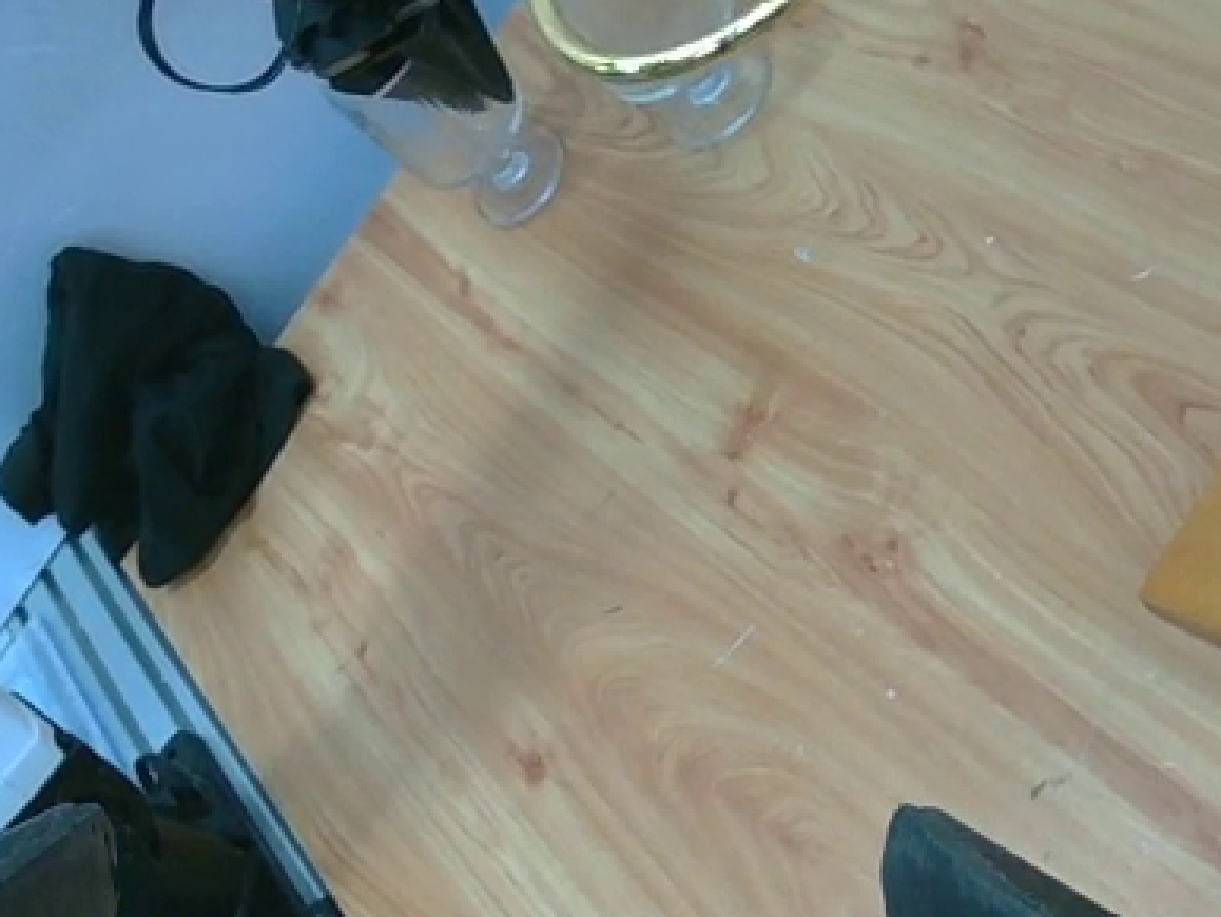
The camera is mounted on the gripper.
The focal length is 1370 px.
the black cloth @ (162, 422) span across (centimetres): 13.3
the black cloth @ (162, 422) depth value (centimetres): 73.8
